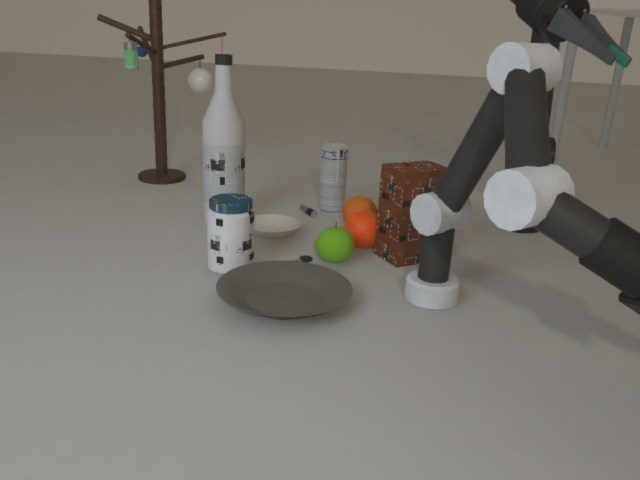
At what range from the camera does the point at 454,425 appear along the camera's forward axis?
0.580 meters

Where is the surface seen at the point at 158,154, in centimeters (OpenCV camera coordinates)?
(-36.9, -19.5, 137.1)

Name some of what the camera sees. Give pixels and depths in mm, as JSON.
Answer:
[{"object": "jar", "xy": [230, 232], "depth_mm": 859}, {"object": "ball", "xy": [200, 80], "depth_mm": 1378}]

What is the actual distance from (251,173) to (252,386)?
93.4 cm

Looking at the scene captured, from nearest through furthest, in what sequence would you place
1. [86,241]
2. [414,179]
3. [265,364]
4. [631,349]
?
1. [265,364]
2. [631,349]
3. [414,179]
4. [86,241]

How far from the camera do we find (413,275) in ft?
2.746

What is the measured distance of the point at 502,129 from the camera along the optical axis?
69.5 cm

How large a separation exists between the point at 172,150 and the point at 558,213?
4.447 ft

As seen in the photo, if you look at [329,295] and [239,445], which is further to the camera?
[329,295]

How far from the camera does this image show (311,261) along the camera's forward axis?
0.962 m

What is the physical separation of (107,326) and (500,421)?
18.23 inches

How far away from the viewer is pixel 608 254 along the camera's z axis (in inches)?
20.59

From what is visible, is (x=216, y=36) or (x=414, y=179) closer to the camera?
(x=414, y=179)

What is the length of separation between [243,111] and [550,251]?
1.716m

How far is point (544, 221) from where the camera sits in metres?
0.538

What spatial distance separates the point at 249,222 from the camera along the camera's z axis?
87.1 cm

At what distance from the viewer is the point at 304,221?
1.155m

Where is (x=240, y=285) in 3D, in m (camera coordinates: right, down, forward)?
(-0.111, 0.063, 0.836)
